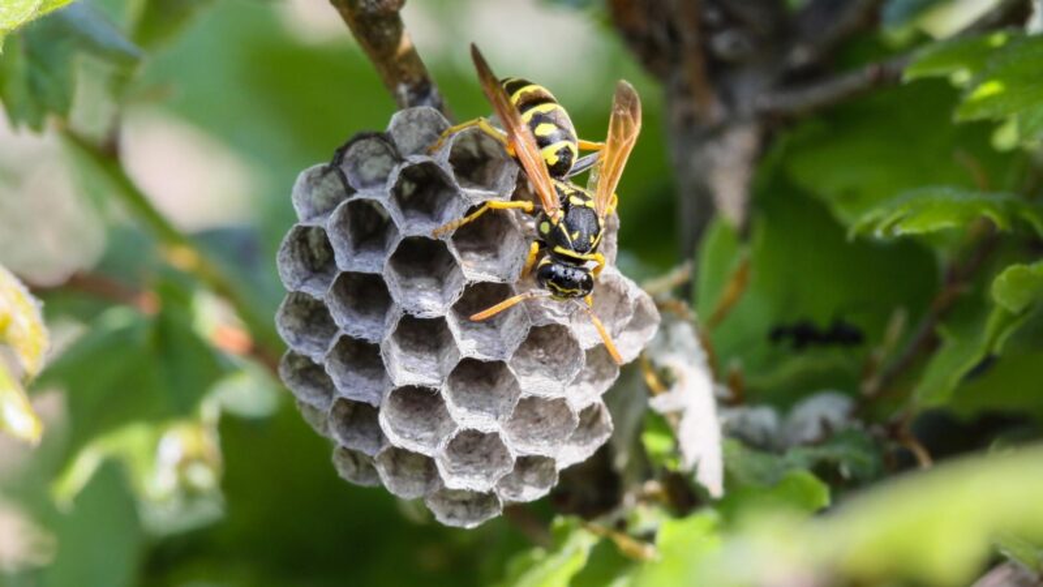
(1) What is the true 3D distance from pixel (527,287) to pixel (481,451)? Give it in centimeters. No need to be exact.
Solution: 1 centimetre
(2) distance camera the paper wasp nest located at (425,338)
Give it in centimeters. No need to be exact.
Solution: 14 centimetres
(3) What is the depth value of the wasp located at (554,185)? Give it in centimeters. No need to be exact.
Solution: 14 centimetres
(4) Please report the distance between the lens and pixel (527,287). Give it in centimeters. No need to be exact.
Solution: 14 centimetres
